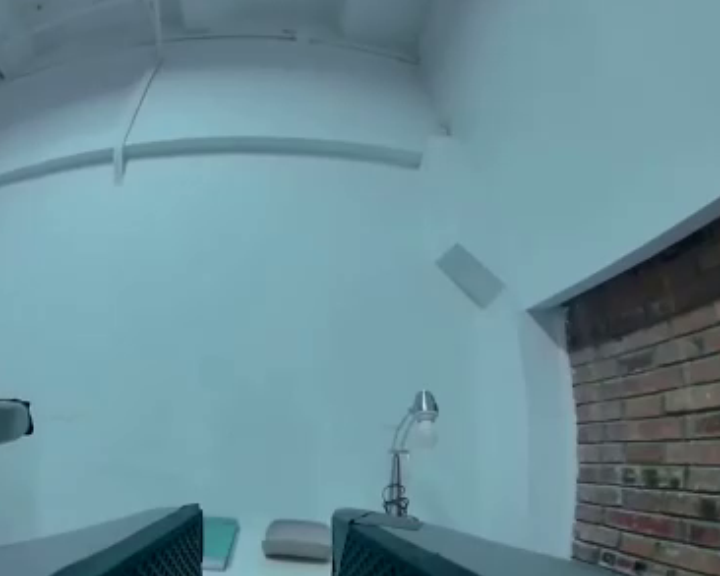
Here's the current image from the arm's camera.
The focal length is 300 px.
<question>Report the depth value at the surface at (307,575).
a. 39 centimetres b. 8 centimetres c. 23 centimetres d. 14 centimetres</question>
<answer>a.</answer>
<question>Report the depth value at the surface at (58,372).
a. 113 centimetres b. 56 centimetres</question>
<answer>b.</answer>
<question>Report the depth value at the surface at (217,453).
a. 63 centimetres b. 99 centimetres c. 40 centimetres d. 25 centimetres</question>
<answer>a.</answer>
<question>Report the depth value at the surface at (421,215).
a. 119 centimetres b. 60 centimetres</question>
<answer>a.</answer>
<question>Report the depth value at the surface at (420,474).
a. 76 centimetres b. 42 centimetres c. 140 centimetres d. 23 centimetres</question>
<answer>a.</answer>
